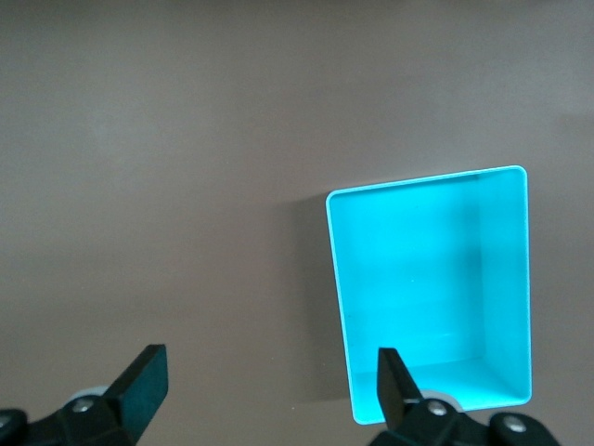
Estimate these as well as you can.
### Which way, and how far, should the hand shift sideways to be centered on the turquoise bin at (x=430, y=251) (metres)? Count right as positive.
+0.212

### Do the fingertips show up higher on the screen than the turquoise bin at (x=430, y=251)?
no

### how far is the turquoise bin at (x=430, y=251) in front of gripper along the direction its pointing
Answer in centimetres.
37.6

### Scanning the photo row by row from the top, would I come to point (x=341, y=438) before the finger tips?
no

